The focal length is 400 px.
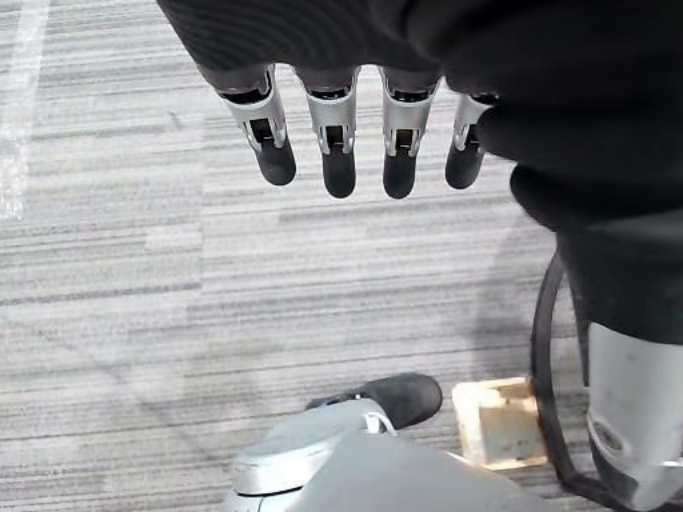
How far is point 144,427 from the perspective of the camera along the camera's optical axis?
1.818ft

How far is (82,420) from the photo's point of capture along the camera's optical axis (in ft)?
1.857

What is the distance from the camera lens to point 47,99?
2.493 ft

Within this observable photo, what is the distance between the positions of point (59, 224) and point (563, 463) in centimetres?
80.1

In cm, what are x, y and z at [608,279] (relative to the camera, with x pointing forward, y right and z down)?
(6.8, 4.7, 0.4)

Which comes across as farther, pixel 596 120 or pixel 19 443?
pixel 19 443

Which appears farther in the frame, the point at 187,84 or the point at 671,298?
the point at 187,84

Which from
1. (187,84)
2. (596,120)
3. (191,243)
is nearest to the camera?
(596,120)

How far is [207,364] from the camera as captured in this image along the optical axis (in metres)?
0.573

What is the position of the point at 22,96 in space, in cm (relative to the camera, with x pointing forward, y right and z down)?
(76.8, -54.1, -26.8)

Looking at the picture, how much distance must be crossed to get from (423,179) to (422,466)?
0.528 metres

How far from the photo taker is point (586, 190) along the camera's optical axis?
0.064 m

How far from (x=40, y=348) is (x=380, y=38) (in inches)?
27.66

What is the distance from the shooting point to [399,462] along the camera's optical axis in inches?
7.02

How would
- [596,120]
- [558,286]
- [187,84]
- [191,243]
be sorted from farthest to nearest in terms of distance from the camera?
1. [187,84]
2. [191,243]
3. [558,286]
4. [596,120]

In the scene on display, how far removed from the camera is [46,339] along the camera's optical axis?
610 mm

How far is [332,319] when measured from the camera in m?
0.577

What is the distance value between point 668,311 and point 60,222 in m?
0.780

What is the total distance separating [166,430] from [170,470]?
0.167 ft

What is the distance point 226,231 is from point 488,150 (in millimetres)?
596

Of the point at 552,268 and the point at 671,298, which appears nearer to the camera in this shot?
the point at 671,298

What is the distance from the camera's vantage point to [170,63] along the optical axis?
760 millimetres

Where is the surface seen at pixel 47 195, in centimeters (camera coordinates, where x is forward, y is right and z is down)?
(69.2, -45.7, -9.2)
